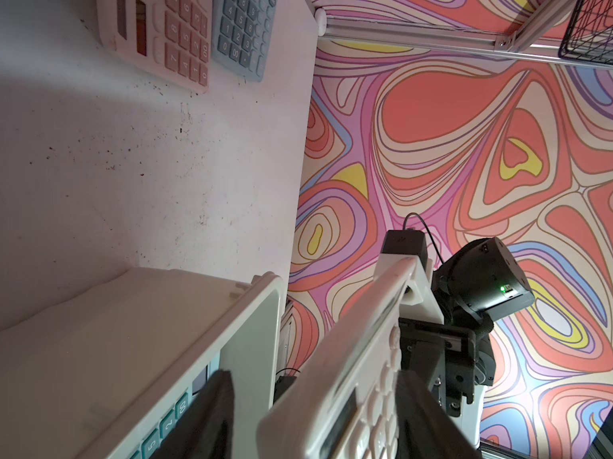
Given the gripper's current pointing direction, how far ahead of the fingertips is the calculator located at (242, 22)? Roughly 32.9 cm
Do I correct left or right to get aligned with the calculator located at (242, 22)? Left
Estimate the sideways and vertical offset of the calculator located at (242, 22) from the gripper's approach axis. Left by 10.4 cm; up by 15.6 cm
